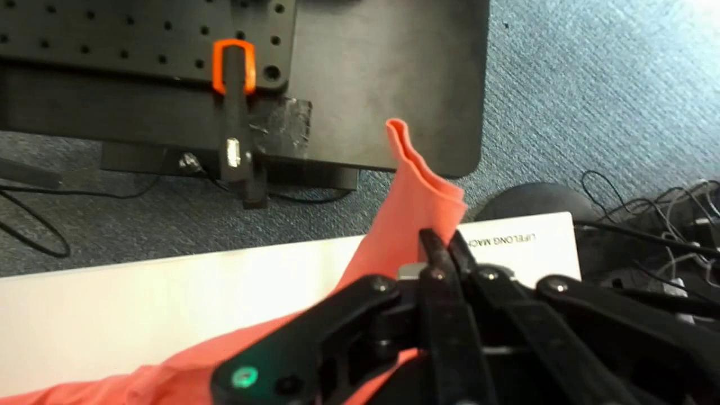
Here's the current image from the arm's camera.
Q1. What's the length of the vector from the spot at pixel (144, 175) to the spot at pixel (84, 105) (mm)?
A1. Approx. 911 millimeters

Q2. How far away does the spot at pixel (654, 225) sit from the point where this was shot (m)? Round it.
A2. Approx. 0.86 meters

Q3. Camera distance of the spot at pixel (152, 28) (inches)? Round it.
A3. Approx. 12 inches

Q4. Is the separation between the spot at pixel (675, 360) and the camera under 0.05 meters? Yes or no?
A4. No

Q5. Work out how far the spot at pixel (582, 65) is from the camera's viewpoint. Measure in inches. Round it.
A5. Approx. 54 inches

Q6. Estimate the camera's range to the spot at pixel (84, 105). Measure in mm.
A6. Approx. 299 millimeters

